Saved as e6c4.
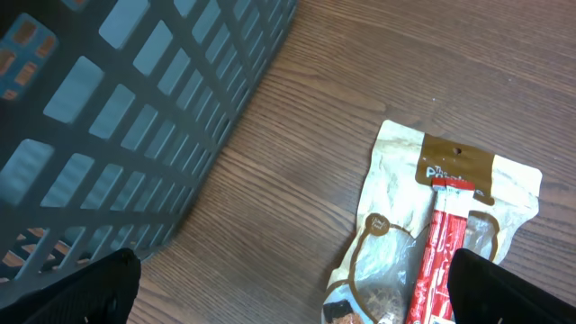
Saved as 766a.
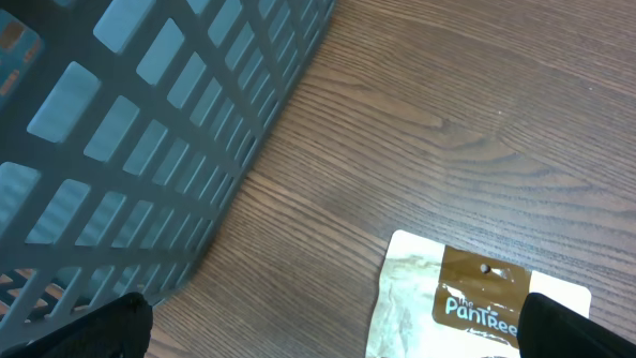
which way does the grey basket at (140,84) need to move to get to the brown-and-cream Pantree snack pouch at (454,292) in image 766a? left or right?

right

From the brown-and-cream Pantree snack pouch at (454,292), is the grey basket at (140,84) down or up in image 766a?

up

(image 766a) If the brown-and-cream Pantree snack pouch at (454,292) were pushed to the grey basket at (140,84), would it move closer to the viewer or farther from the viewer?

closer

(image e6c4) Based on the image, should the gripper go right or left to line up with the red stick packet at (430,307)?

right

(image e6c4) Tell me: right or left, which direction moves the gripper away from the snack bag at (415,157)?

left

